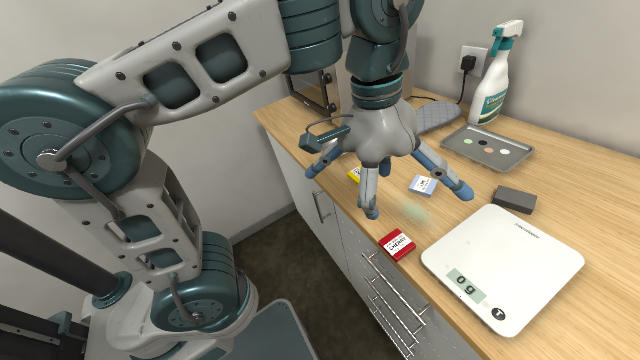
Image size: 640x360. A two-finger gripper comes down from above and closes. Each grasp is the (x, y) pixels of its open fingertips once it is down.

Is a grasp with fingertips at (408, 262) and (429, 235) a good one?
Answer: No

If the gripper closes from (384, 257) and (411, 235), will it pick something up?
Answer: Yes

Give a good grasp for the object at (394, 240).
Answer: [[381, 254], [412, 234]]

